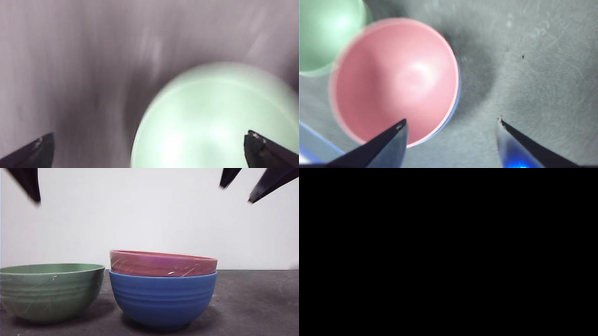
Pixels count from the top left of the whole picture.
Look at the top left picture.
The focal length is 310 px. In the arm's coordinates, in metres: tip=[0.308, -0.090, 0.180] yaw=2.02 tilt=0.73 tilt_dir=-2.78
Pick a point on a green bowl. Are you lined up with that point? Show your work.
Green bowl: at (213, 148)
Going straight down, the gripper lands at: (139, 166)
Gap right in the picture ≈ 0.075 m
Gap up in the picture ≈ 0.025 m
Picture right, in the arm's axes = (cos(yaw), sin(yaw)) = (cos(2.02), sin(2.02)) = (-0.434, 0.901)
Picture up, in the arm's axes = (-sin(yaw), cos(yaw)) = (-0.901, -0.434)
Move = gap right × picture right + gap up × picture up = 0.075 × (-0.434, 0.901) + 0.025 × (-0.901, -0.434) = (-0.055, 0.057) m
Target = tip + move = (0.308, -0.090) + (-0.055, 0.057) = (0.253, -0.033) m
Distance to move = √((-0.055)² + 0.057²) = 0.079 m
Lined up (within 0.02 m)? 0.079 ≥ 0.02, so no
